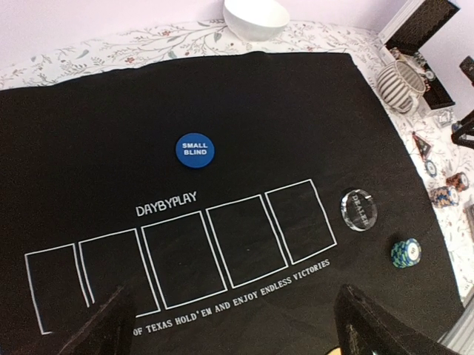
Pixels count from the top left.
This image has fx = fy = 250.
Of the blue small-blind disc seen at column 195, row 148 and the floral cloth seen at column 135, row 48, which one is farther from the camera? the floral cloth
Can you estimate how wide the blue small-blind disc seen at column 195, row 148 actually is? 4.9cm
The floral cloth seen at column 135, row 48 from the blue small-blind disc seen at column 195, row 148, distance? 22.2cm
